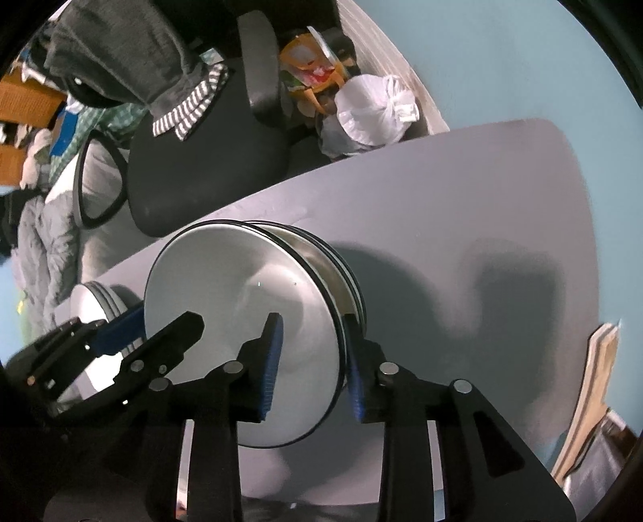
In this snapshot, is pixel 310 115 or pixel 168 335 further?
pixel 310 115

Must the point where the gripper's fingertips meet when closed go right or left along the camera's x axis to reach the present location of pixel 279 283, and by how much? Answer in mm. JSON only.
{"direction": "left", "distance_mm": 21}

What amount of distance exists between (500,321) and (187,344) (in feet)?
0.75

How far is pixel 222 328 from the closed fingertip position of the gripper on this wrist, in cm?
6.4

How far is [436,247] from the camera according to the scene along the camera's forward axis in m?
0.17

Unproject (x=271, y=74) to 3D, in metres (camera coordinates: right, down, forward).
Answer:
(-0.054, -0.240, 0.249)

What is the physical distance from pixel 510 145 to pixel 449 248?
0.377ft

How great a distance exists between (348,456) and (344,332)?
0.20 metres

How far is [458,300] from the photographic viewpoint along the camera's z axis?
0.17m

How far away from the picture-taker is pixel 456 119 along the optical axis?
0.35 metres

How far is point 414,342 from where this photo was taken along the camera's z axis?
17.9cm

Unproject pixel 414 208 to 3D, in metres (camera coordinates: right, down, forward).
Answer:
(0.076, -0.040, 0.173)

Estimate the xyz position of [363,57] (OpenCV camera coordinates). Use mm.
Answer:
(177, -717, 640)

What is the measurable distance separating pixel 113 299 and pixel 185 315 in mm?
190

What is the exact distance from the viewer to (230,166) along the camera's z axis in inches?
17.53

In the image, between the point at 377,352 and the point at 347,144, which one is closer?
the point at 377,352

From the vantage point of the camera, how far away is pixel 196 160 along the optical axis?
1.518 feet

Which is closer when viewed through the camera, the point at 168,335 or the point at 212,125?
the point at 168,335

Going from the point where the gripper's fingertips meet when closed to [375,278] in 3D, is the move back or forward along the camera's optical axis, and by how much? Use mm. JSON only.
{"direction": "forward", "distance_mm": 54}

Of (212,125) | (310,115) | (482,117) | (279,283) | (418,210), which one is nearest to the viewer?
(279,283)

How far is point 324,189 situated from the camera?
18.7cm

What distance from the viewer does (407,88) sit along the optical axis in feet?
1.42

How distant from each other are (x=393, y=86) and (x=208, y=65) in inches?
16.96

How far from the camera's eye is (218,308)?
14.6 cm

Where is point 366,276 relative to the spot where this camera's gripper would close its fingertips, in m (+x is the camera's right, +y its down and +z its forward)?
(0.039, -0.025, 0.055)

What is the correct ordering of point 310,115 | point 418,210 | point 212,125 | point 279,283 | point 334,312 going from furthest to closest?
point 310,115, point 212,125, point 418,210, point 279,283, point 334,312

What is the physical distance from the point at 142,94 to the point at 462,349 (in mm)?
793
